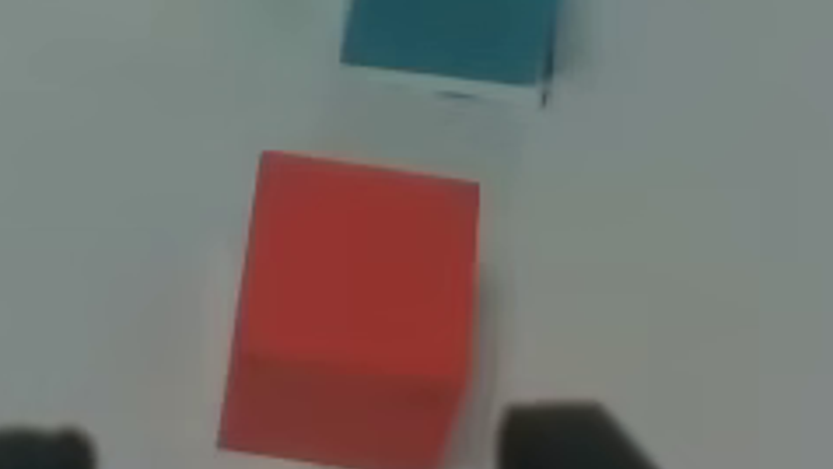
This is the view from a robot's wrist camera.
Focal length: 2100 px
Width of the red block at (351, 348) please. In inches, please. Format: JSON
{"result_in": 1.5}
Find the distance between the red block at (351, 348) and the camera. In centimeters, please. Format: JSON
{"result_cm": 34.2}
